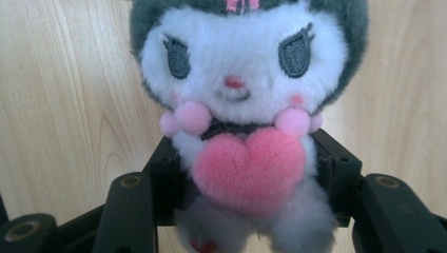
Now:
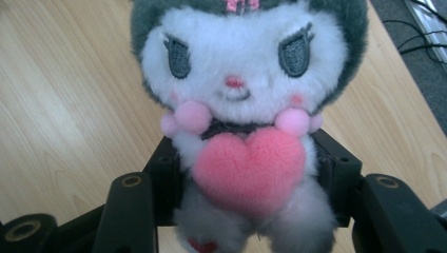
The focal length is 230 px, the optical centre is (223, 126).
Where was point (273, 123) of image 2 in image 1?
moved
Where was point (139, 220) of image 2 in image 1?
on the gripper
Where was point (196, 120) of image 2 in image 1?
moved
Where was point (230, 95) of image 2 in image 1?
moved
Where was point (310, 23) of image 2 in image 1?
moved
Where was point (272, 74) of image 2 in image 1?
moved
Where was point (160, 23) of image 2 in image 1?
moved
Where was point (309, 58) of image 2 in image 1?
moved
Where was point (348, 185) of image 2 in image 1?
on the gripper
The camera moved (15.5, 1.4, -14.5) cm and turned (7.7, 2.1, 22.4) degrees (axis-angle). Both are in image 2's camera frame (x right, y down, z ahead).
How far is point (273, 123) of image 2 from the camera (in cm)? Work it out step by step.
Match in image 1: it moved, so can't triangulate
Estimated depth ≈ 6.8 cm
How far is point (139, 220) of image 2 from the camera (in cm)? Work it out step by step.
Match in image 1: it moves with the camera, so can't triangulate
Estimated depth ≈ 5.3 cm
